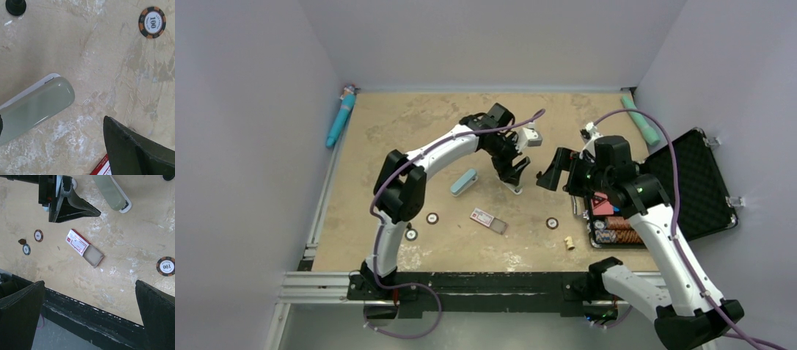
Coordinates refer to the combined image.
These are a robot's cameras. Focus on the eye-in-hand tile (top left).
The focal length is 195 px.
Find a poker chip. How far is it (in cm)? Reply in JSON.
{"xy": [153, 21], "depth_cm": 24.7}
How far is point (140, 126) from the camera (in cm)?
27.1
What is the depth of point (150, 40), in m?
0.25
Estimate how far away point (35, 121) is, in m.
0.18
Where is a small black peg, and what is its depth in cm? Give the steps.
Position in the image: (16, 4)
Edge pixels: (6, 9), (25, 0)
Span in pixels = √((25 - 6)² + (9 - 0)²) = 21 px
Actual span ≈ 2.1 cm
Distance = focal length · actual span / span in pixels = 195 · 2.1 / 21 = 19.5 cm
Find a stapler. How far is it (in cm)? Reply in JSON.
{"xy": [36, 105], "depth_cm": 17.9}
